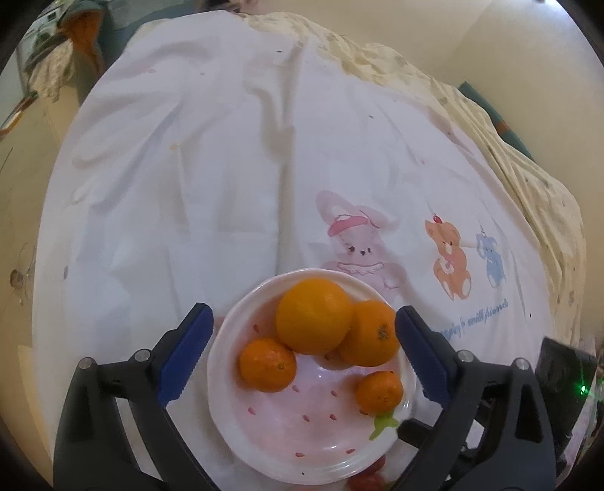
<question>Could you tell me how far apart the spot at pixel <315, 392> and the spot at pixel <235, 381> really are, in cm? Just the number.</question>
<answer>7.5</answer>
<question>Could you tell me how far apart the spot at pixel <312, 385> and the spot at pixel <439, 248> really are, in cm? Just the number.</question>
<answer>25.7</answer>
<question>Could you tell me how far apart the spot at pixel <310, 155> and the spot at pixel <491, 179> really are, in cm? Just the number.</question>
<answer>63.8</answer>
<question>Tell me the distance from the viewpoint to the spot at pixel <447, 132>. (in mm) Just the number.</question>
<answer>571</answer>
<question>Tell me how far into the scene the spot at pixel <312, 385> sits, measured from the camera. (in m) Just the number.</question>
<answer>0.179</answer>
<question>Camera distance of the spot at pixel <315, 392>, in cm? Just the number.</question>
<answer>17.6</answer>
